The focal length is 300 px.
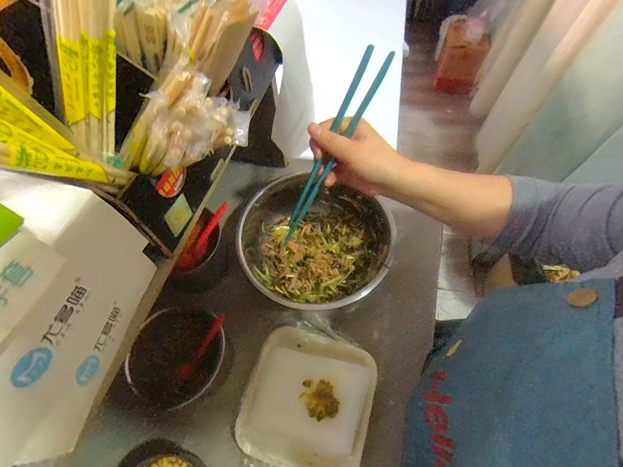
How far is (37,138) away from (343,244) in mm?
381

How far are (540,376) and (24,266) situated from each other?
0.935 ft

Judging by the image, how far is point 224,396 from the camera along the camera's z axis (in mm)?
407

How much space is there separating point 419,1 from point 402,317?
2292mm

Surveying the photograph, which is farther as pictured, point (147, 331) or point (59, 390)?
point (147, 331)

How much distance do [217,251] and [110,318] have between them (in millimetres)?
249

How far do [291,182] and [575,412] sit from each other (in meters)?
0.417

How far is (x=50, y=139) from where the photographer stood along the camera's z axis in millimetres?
167

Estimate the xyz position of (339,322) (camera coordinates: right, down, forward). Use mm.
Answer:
(40, 130, 442)

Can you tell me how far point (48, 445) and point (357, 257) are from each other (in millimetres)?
385

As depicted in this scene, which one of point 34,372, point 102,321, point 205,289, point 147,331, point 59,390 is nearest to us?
point 34,372

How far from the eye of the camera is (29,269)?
0.424 feet

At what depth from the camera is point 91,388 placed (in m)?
0.211

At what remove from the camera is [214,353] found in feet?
1.408

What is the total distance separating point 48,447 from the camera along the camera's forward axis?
186 millimetres

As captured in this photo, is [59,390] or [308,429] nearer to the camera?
[59,390]

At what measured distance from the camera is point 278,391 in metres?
0.350

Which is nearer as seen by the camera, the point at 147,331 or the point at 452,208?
the point at 452,208

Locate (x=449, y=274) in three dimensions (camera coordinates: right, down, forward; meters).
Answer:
(0.618, 0.185, 1.352)

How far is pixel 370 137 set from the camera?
316mm

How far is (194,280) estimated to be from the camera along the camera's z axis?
1.461ft

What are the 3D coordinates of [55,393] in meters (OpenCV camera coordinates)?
(-0.153, 0.095, 0.180)

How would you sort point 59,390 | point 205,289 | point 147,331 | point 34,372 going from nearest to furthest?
point 34,372
point 59,390
point 147,331
point 205,289
